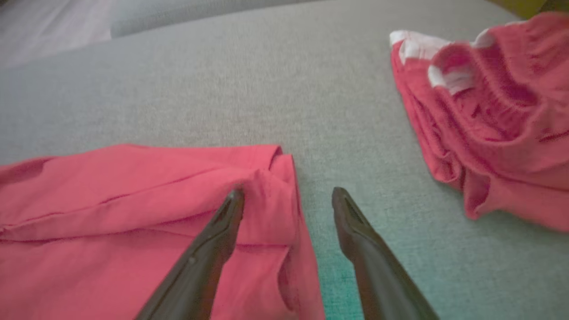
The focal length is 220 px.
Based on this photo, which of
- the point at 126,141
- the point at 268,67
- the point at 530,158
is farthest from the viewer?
the point at 268,67

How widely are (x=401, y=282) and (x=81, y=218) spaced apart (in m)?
0.16

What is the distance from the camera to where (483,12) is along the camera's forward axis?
0.806 feet

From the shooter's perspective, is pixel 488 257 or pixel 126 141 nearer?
pixel 488 257

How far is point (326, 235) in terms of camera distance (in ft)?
0.42

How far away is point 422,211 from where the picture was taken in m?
0.13

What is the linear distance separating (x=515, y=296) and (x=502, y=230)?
0.04 m

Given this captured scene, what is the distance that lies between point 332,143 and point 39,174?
0.705ft

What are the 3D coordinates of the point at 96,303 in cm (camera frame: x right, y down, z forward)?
(-9.8, 6.5, 10.9)

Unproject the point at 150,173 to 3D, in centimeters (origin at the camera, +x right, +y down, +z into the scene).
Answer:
(-7.8, -0.2, 12.7)

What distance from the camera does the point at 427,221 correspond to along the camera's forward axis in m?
0.13

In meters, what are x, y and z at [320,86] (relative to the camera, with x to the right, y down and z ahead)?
(0.029, -0.076, 0.182)

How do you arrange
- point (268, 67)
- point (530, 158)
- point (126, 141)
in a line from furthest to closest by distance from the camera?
point (268, 67)
point (126, 141)
point (530, 158)

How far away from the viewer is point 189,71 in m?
0.20

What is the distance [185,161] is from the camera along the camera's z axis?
5.02 inches

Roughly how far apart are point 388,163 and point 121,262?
0.17 m

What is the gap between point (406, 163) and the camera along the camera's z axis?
0.14 meters

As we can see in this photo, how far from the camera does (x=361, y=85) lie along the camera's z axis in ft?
0.59

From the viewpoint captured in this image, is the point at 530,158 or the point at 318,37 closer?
the point at 530,158

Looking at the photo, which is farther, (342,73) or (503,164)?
(342,73)

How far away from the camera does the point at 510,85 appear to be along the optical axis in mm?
129

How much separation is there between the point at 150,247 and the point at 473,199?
0.18m

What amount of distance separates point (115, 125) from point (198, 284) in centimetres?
17.9
